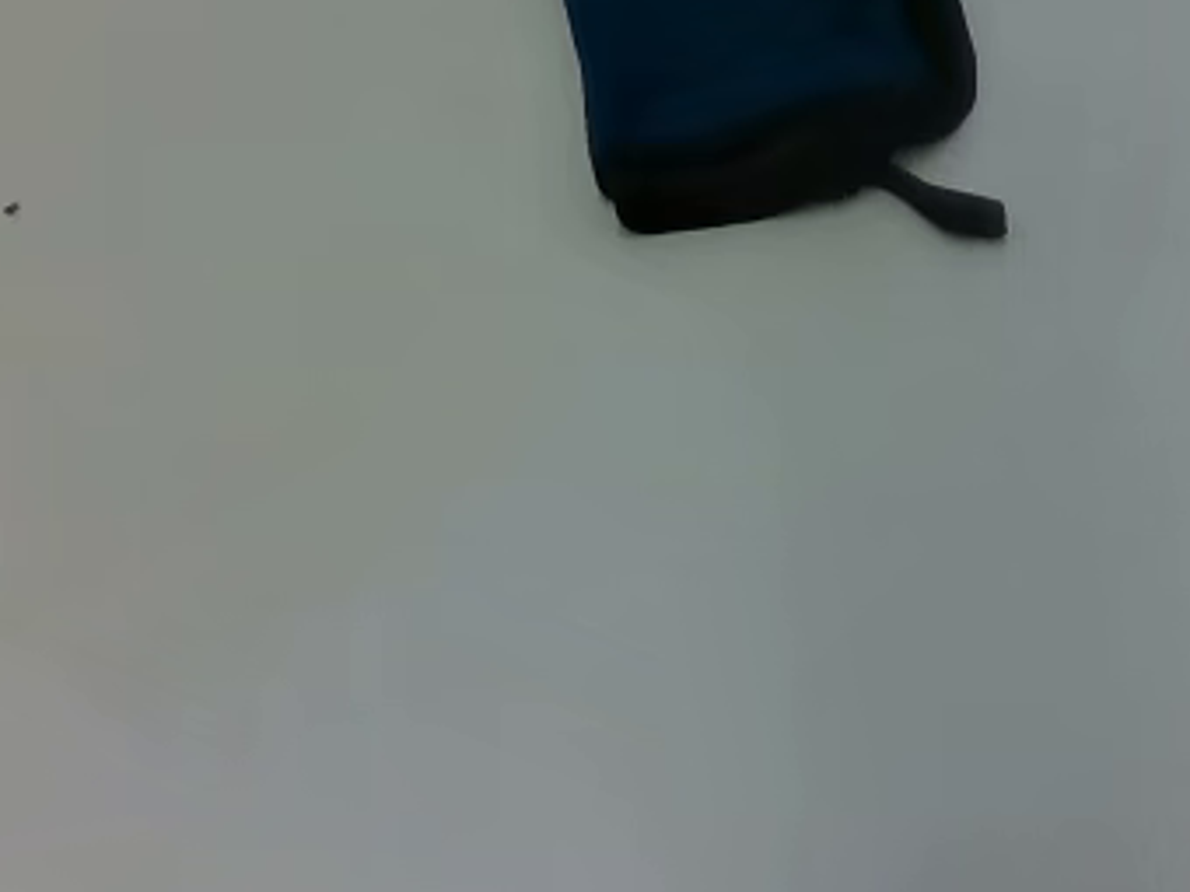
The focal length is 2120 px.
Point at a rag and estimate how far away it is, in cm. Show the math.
Position in the image: (754, 33)
Endpoints: (586, 101), (963, 27)
Size in pixels = √((963 − 586)² + (101 − 27)²) = 384 px
Actual size ≈ 10.5 cm
Depth = focal length × actual size ÷ size in pixels = 2120 × 10.5 ÷ 384 = 58.0 cm
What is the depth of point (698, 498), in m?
0.525
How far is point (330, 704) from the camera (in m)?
0.503
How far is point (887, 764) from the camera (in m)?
0.486
